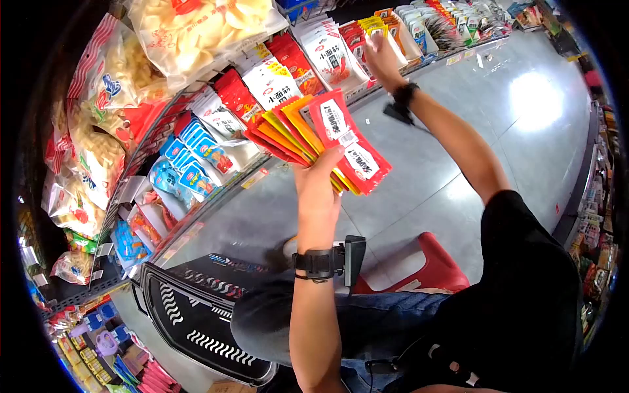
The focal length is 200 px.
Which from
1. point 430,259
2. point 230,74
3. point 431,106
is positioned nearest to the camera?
point 431,106

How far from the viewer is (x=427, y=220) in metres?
0.706

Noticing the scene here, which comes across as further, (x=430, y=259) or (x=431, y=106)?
(x=430, y=259)

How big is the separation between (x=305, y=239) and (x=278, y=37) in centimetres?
50.1

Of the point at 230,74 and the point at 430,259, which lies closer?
the point at 230,74

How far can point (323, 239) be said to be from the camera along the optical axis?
253 millimetres

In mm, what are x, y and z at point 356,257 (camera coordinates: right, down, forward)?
(48, 80, 266)

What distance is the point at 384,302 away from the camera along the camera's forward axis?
0.320 meters

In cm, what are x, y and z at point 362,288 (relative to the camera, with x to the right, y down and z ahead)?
(12.9, 28.4, 59.0)

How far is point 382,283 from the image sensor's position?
0.717 meters

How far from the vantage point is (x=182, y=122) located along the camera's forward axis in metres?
0.420

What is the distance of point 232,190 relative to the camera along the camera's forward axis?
1.955 ft

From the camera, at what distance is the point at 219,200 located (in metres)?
0.600

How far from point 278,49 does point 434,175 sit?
682 mm

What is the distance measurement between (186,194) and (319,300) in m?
0.591

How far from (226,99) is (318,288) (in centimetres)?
47.5

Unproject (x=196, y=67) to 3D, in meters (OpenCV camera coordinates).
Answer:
(-0.163, -0.172, 0.180)

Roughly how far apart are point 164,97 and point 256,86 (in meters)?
0.258

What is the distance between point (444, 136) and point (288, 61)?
0.418 m

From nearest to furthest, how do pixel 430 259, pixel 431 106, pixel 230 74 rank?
pixel 431 106 → pixel 230 74 → pixel 430 259

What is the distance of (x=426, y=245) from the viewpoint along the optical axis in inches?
24.43

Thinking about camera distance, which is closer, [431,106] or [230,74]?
[431,106]

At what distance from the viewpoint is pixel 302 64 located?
0.444 meters
